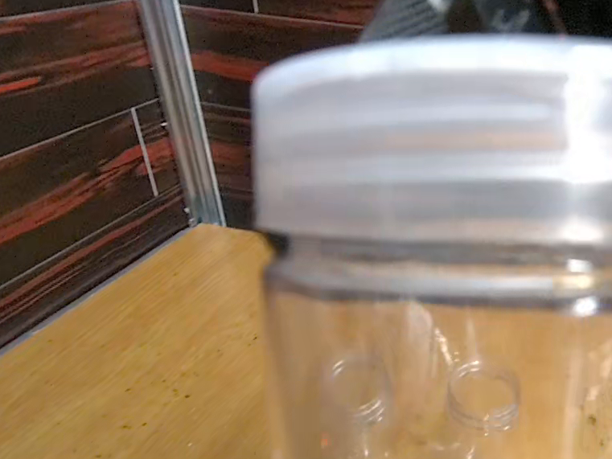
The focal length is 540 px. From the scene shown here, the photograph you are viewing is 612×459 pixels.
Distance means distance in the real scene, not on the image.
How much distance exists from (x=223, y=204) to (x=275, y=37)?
251 millimetres

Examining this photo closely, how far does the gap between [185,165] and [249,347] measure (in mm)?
332

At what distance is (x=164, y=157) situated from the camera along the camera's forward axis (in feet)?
2.707

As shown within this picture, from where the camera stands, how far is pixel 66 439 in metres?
0.523

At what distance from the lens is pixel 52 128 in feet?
2.263

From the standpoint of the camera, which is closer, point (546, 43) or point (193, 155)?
point (546, 43)

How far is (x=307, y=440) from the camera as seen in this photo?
0.066 metres

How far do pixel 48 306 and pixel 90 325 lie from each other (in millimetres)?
69

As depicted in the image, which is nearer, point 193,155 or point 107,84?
point 107,84

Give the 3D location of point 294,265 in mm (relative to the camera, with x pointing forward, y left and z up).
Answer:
(67, 1, -4)

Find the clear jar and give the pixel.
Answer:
[506,391]

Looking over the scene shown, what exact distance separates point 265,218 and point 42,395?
560 millimetres

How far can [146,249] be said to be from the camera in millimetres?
813

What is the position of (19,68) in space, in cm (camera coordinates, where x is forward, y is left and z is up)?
(65.7, 25.3, 14.0)

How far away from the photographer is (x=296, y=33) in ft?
2.346

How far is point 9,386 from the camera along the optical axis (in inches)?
23.21

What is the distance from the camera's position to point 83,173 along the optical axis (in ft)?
2.374

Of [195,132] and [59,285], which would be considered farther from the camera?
[195,132]
